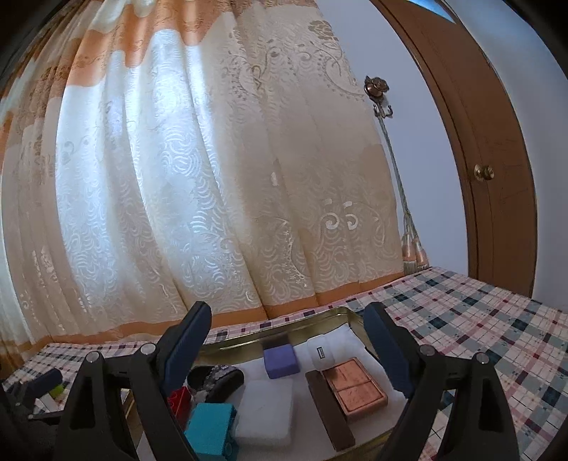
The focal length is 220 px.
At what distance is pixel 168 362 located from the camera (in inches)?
2.43

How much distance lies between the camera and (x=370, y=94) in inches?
16.60

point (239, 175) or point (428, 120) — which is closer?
point (239, 175)

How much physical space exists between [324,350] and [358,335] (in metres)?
0.082

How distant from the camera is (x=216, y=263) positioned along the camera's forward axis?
0.370 m

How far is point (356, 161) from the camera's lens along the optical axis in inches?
14.34

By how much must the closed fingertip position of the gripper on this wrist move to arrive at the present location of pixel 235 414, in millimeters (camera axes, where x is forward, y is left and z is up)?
(23, 48, -122)

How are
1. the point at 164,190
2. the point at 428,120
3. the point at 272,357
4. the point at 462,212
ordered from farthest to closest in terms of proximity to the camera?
the point at 462,212 > the point at 428,120 > the point at 164,190 > the point at 272,357

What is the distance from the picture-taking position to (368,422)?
13.4 cm

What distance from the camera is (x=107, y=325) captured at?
36.2 centimetres

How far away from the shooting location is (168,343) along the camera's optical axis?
2.76 inches

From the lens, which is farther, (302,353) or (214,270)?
(214,270)

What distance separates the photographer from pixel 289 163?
354 mm

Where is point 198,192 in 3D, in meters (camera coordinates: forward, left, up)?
(0.341, 0.149, 0.088)

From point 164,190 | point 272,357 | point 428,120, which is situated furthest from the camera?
point 428,120

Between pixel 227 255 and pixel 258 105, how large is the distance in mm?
275

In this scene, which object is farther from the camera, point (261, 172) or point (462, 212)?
point (462, 212)

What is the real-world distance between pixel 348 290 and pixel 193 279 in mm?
300

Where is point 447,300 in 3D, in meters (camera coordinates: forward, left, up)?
(0.283, -0.269, -0.094)

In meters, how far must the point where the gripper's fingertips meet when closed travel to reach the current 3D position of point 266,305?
0.294

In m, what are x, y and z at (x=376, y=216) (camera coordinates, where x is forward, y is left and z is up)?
(0.392, -0.173, 0.053)

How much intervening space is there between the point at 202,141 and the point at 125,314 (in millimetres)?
420

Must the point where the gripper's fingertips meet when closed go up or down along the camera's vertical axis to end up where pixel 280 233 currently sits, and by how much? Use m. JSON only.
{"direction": "up", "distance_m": 0.056}

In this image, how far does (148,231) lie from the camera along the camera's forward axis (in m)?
0.345

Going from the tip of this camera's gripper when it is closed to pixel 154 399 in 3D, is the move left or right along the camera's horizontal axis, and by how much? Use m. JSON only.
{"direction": "left", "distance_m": 0.040}

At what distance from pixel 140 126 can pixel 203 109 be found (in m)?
0.135

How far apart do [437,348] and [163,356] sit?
28.1cm
